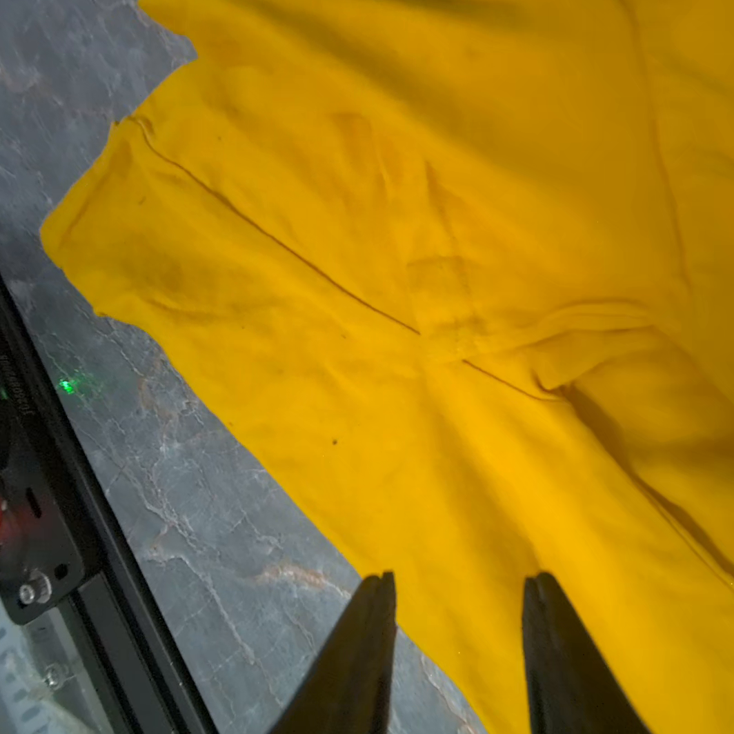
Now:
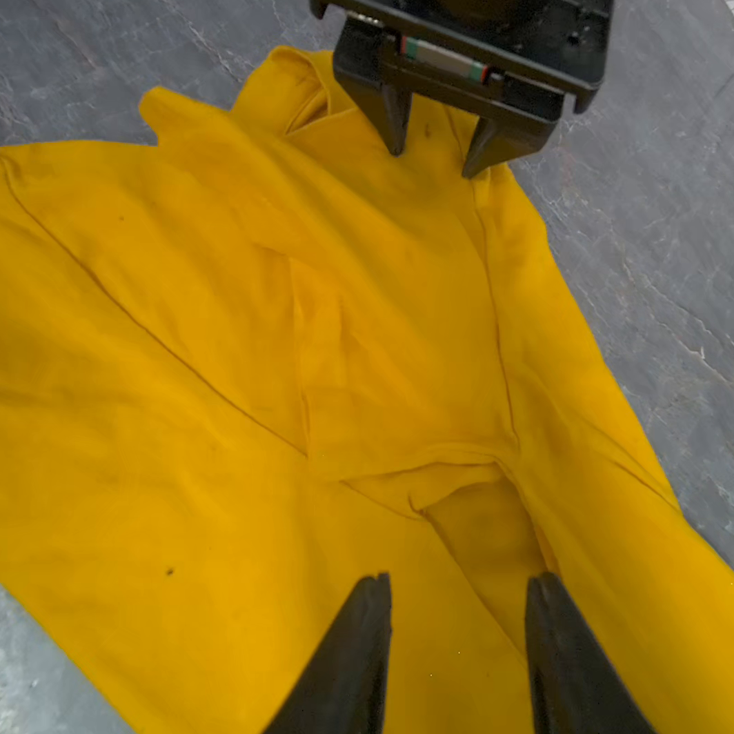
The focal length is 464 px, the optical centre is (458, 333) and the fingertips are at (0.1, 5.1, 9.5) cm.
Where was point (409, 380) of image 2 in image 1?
[525, 229]
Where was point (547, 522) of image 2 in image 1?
out of view
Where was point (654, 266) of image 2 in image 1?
out of view
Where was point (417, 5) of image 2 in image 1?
out of view
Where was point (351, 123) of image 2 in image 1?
out of view
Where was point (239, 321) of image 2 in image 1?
[334, 206]
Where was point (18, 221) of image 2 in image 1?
[166, 170]
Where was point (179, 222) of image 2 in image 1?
[259, 120]
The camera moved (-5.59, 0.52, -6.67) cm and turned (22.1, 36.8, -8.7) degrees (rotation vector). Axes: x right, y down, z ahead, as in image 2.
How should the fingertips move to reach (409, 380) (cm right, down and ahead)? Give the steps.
In image 1: (525, 229)
Lens distortion: small
With the camera's turn undone = (525, 229) rotated by (-22.1, -36.8, 8.7) degrees = (205, 402)
Parallax in x = 205 - 409 = -204 px
Pixels from centre = 205 - 458 = -253 px
Depth = (focal length × move right - pixels from centre × move ahead) / parallax = (464 × (-5.59) - (-253) × (-6.67)) / (-204) = (-2593.76 - 1687.51) / (-204) = -4281.27 / (-204) = 21.0 cm
Right of the camera = (x - centre x) × depth / focal length = (409 - 458) × 21.0 / 464 = -2.2 cm
Down from the camera = (y - centre y) × depth / focal length = (380 - 333) × 21.0 / 464 = 2.1 cm
Offset = (right, down, depth) - fingertips = (-2.2, 2.1, 21.0) - (0.1, 5.1, 9.5) = (-2.3, -3.0, 11.5) cm
Between the fingers? no
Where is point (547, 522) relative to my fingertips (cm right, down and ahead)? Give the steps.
In image 1: out of view, so can't triangulate
Depth by eye ≈ 21.5 cm
Right of the camera ≈ 4.1 cm
Down from the camera ≈ 8.2 cm
Offset = (right, down, depth) - fingertips = (4.1, 8.2, 21.5) - (0.1, 5.1, 9.5) = (4.0, 3.1, 12.0) cm
Between the fingers? no
